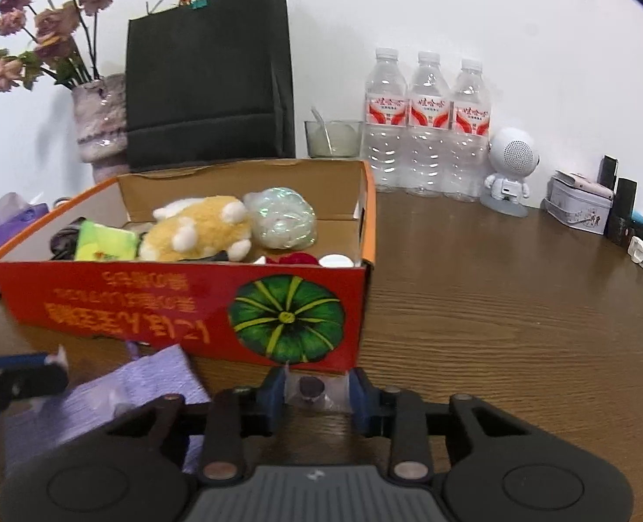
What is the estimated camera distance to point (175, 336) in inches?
6.87

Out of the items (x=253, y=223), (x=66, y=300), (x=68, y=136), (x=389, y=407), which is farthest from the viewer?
(x=68, y=136)

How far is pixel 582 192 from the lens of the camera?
38.6cm

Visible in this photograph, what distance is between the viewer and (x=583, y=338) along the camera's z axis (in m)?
0.191

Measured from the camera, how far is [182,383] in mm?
148

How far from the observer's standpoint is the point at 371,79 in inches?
16.63

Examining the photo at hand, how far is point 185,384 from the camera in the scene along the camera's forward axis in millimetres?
147

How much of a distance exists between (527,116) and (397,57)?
23.5 centimetres

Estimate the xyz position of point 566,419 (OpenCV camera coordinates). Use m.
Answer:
(0.144, 0.087, 0.132)

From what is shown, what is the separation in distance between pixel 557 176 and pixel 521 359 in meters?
0.430

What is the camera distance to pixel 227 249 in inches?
10.23

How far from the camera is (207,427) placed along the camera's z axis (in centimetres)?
6.7

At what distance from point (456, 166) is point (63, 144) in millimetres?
852

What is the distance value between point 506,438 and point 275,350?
131mm

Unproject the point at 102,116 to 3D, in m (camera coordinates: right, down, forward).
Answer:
(-0.361, -0.255, 0.414)

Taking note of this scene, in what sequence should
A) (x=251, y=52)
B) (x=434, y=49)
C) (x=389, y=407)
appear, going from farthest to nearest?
(x=434, y=49)
(x=251, y=52)
(x=389, y=407)

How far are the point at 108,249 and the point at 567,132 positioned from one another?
656 mm

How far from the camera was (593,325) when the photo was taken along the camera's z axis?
0.203 meters

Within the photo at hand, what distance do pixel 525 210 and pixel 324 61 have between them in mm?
388

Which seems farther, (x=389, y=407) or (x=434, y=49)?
(x=434, y=49)

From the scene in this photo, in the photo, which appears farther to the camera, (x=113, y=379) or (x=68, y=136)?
(x=68, y=136)

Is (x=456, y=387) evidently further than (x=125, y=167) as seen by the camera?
No

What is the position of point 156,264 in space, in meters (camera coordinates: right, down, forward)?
(-0.082, 0.000, 0.147)
